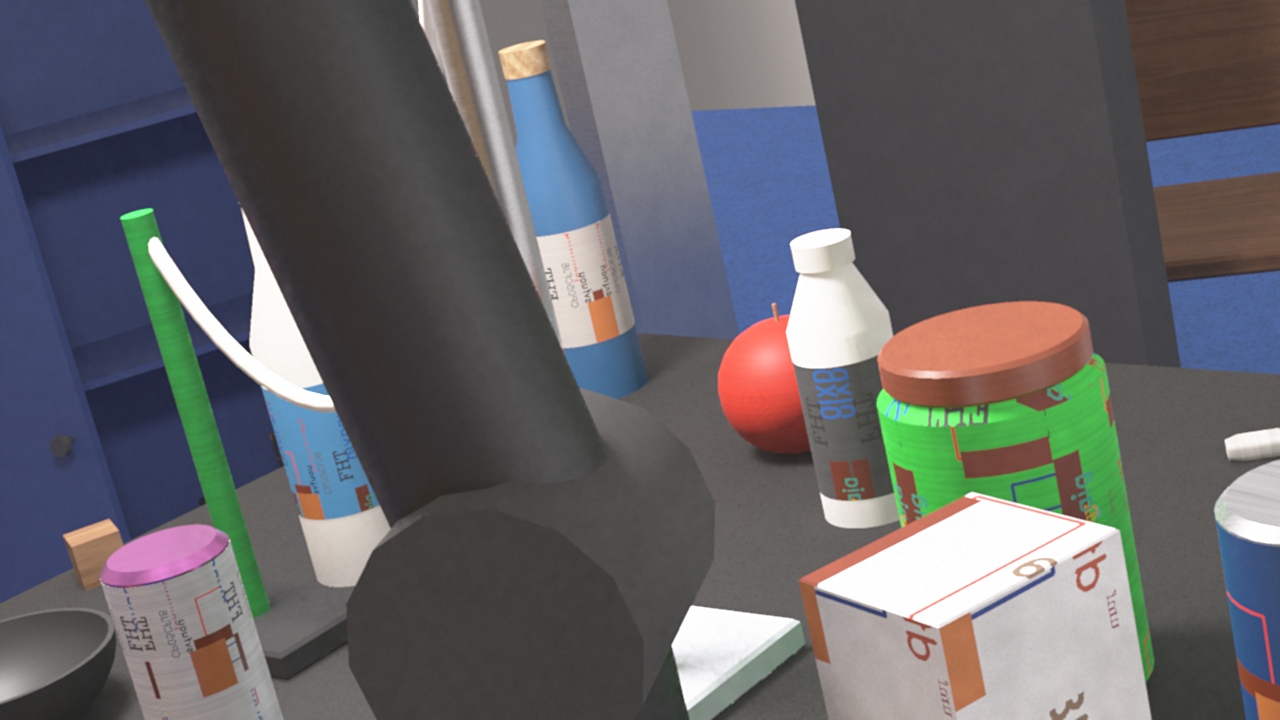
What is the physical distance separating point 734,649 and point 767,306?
3.876m

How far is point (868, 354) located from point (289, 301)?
1.479 ft

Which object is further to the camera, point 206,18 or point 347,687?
point 347,687

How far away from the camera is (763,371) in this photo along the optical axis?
114.0 cm

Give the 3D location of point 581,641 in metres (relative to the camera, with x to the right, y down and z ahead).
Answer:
(-0.017, 0.083, 0.616)

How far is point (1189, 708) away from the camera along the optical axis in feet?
2.652

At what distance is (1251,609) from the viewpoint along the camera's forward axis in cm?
70.3

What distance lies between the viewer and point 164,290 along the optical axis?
1.030 m

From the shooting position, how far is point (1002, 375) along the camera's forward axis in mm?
771

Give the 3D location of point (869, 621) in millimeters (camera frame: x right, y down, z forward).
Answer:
(71, 81, 644)

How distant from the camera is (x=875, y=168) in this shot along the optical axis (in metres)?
2.694

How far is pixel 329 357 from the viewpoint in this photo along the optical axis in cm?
62.7

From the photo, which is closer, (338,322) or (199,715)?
(338,322)

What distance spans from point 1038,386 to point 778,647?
8.09 inches

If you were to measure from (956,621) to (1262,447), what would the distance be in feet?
1.493

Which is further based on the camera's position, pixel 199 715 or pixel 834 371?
pixel 834 371

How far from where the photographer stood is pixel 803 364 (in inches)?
40.86
